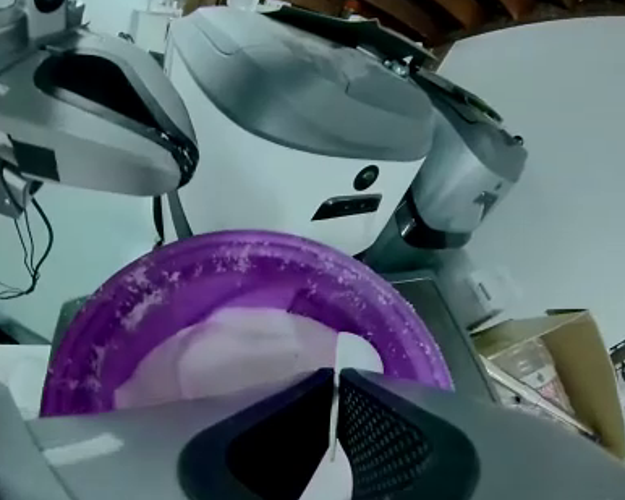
Q1. Next, the distance between the round purple plastic tub at (232, 246) and the white detergent powder at (232, 345).
A1. 0.073 metres

Q2. Next, the distance between pixel (199, 309) and pixel (379, 65).
A2. 0.352 metres

Q3. Next, the distance between pixel (522, 322) and pixel (258, 207).
A3. 0.869 metres

Q4. Next, the distance between pixel (127, 317) and pixel (369, 151).
A4. 0.349 metres

Q5. Camera-to-white detergent powder at (232, 345) range?
A5. 0.153 metres

Q6. Say whether the round purple plastic tub at (232, 246) is located less than 0.2 metres from the camera that shot this.
A6. yes

Q7. Tell me the distance from the viewpoint to pixel (127, 317).
A7. 0.096 metres

